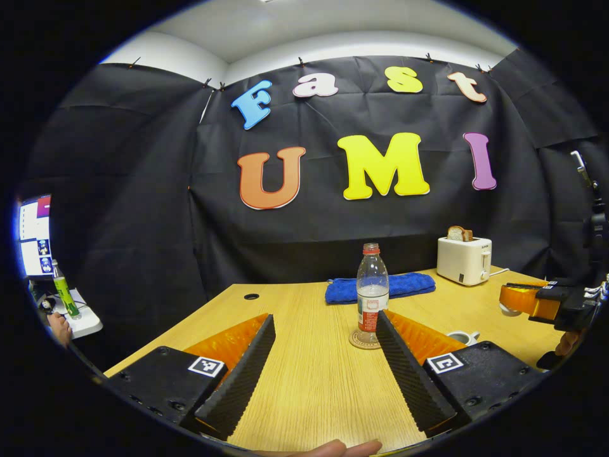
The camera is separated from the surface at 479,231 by 60.1cm.
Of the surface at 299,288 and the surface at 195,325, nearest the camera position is the surface at 195,325.
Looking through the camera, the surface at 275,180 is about 79.1cm away.
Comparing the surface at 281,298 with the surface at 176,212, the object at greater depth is the surface at 176,212.
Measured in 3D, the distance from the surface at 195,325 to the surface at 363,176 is 76.9cm.
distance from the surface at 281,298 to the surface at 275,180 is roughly 50.6cm
